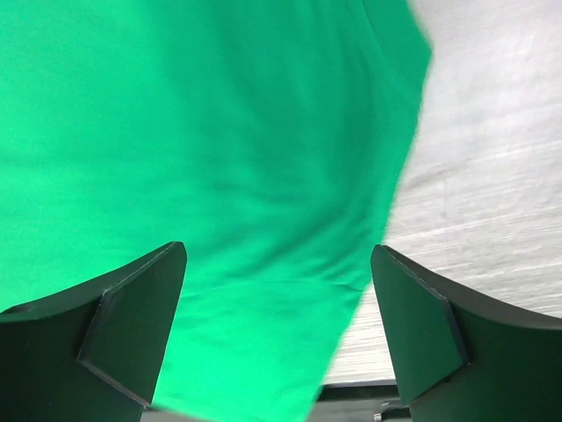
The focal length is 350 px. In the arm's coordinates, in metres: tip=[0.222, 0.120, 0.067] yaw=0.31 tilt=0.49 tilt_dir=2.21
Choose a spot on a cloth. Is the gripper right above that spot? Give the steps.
Cloth: at (202, 133)
Going straight down, the gripper lands at: (294, 203)
Gap right in the image ≈ -0.052 m
Gap up in the image ≈ 0.040 m
Image right, in the arm's axes = (cos(yaw), sin(yaw)) = (cos(0.31), sin(0.31)) = (0.952, 0.305)
Image up, in the arm's axes = (-sin(yaw), cos(yaw)) = (-0.305, 0.952)
Move = gap right × image right + gap up × image up = -0.052 × (0.952, 0.305) + 0.040 × (-0.305, 0.952) = (-0.062, 0.022) m
New position = tip + move = (0.222, 0.120) + (-0.062, 0.022) = (0.160, 0.142) m
Length of the move = √((-0.062)² + 0.022²) = 0.066 m
Lined up (within 0.02 m)? 0.066 ≥ 0.02, so no
